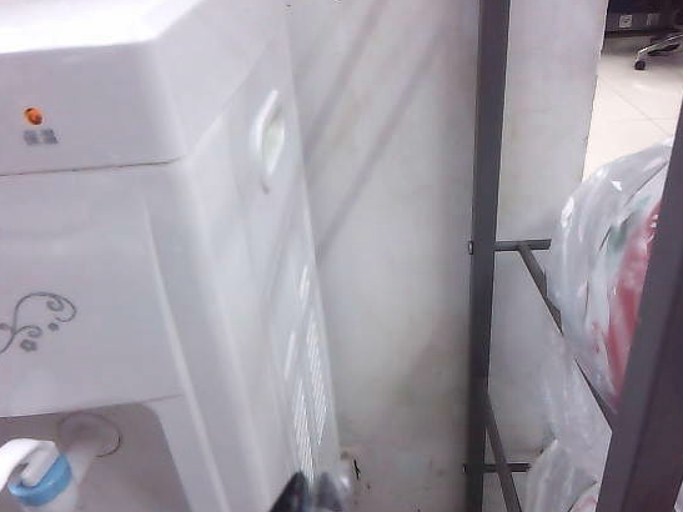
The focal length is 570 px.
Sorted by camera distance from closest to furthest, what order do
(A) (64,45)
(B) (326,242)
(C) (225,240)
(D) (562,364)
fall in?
(A) (64,45)
(C) (225,240)
(D) (562,364)
(B) (326,242)

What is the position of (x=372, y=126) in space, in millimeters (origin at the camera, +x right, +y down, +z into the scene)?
(27, -112, 491)

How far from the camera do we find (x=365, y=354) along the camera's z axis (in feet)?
2.035

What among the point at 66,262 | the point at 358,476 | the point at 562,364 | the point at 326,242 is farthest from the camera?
the point at 358,476

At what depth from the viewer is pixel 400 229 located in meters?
0.543

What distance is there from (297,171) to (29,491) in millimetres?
304

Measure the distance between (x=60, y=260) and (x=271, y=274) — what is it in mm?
146

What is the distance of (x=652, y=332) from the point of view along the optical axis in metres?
0.189

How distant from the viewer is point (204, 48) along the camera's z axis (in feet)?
0.778

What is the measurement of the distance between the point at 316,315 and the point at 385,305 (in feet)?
0.266

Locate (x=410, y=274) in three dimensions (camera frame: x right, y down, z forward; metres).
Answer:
(0.069, 0.018, 0.568)

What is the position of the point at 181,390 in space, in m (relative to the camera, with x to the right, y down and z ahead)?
(-0.068, 0.058, 0.247)

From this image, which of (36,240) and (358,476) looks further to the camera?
(358,476)

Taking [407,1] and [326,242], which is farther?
[326,242]

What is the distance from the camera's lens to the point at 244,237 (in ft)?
0.933

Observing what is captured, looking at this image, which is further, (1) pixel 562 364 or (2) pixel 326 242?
(2) pixel 326 242

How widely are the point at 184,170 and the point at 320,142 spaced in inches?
11.92

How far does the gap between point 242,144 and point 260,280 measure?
0.242 ft

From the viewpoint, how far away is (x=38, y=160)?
0.641 ft

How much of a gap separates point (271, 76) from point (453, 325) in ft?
1.096

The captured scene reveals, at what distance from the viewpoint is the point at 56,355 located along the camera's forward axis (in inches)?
9.06

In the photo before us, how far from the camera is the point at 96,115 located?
0.190m

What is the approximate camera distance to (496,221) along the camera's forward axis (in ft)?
1.676
